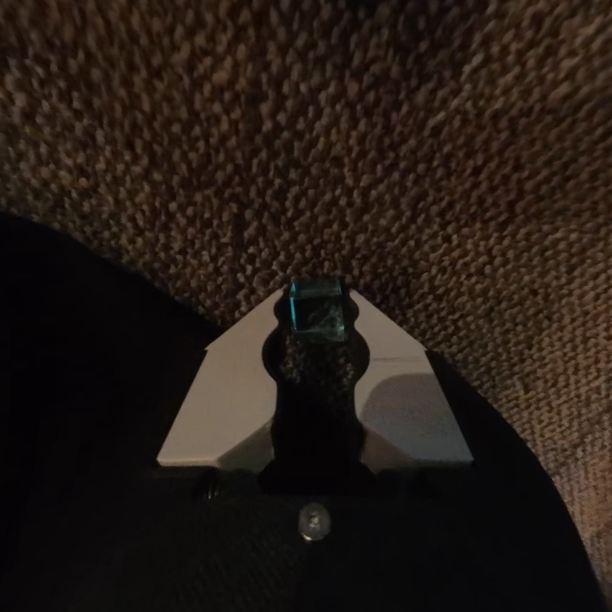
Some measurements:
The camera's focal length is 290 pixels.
[request] I'd like the distance from the camera to the point at (x=357, y=389). Round it.
[reply] 8 cm
[request] At what distance from the camera does the point at (x=88, y=434) appear? Round it.
[reply] 11 cm
[request] What's the depth of the point at (x=518, y=563) in this frame? Round it.
[reply] 4 cm
[request] Say whether the point at (x=36, y=199) is located less than 6.6 cm from the camera that shot this. Write 1 for yes and 0 for no.
[reply] 0
[request] From where this photo was taken, how far away is the point at (x=189, y=55)? Round it.
[reply] 12 cm
[request] distance from camera to the point at (x=25, y=490)? Round it.
[reply] 10 cm
[request] What's the distance between the point at (x=88, y=434) and the point at (x=189, y=55)? Round it.
[reply] 15 cm
[request] Report the point-to-point distance between the point at (x=518, y=563) and the point at (x=36, y=199). Round it.
[reply] 20 cm
